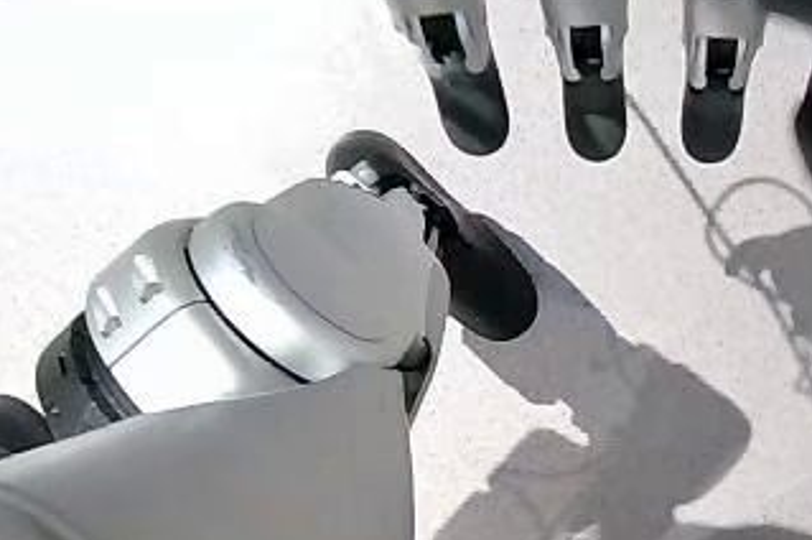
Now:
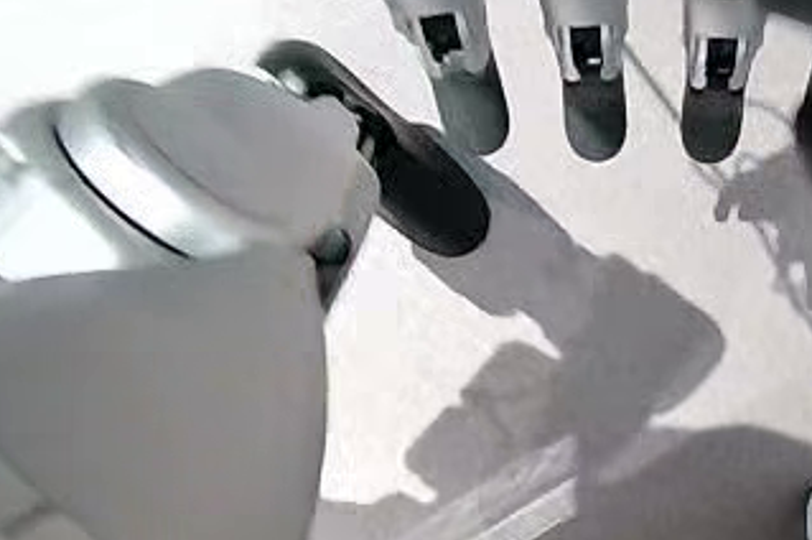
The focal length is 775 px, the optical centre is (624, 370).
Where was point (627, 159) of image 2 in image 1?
[671, 257]
